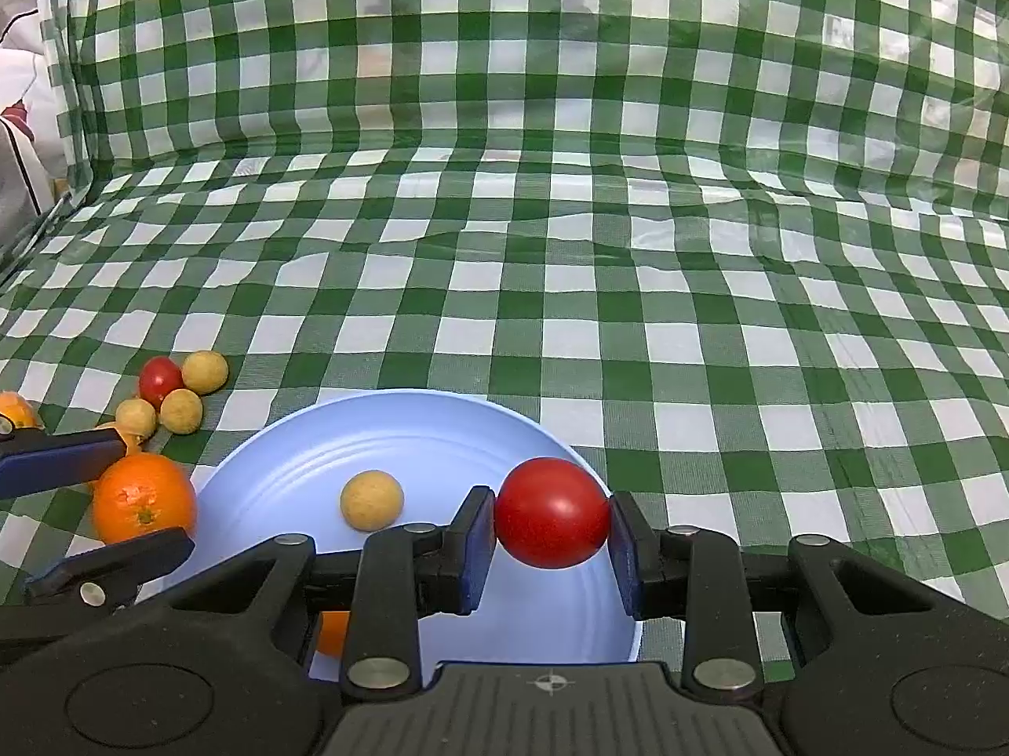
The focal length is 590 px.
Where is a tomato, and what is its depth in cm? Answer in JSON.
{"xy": [552, 513], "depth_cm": 13.6}
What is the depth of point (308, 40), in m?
0.460
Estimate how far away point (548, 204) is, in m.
0.454
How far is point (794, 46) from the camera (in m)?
0.461
